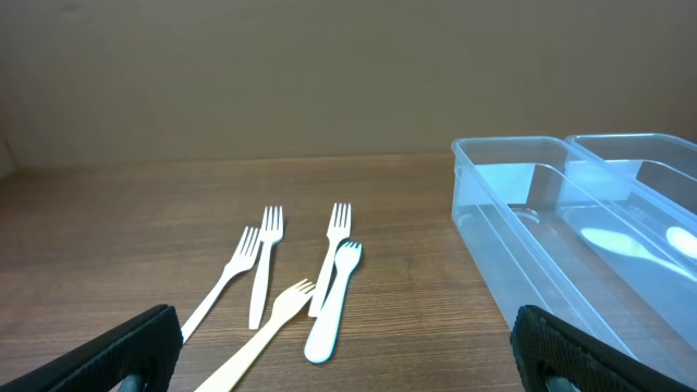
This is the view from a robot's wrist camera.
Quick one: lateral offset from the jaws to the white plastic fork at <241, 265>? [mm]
Left 115 mm.
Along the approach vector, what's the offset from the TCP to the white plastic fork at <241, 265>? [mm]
Approximately 235 mm.
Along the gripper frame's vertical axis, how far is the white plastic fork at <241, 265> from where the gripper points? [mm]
Down 158 mm.
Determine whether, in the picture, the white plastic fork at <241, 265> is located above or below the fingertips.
Above.
